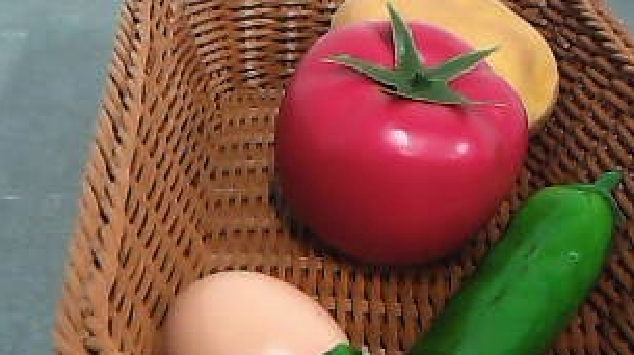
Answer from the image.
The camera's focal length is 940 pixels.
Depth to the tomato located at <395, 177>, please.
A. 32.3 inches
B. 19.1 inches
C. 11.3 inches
C
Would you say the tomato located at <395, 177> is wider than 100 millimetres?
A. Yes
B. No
B
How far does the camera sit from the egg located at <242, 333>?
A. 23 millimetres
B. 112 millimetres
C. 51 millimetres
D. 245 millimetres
D
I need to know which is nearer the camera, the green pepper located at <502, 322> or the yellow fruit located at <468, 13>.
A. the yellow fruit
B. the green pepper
B
